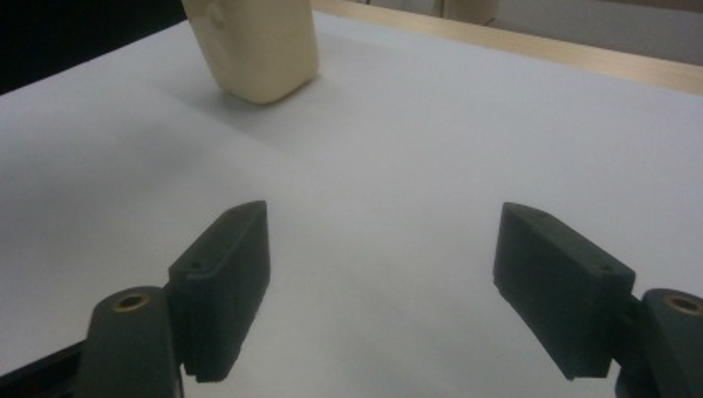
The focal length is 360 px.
If I'm looking through this camera, how far away is point (368, 373)? Answer: 15.9 centimetres.
Please tell me the depth of point (408, 274) as seen from the camera. Answer: Roughly 19.2 centimetres from the viewpoint.
I'm trying to figure out if point (176, 274) or point (702, 249) is closer to the camera. Which? Answer: Pretty sure it's point (176, 274).
Point (639, 42) and point (309, 126): which one is nearer to the camera? Answer: Point (309, 126), I think.
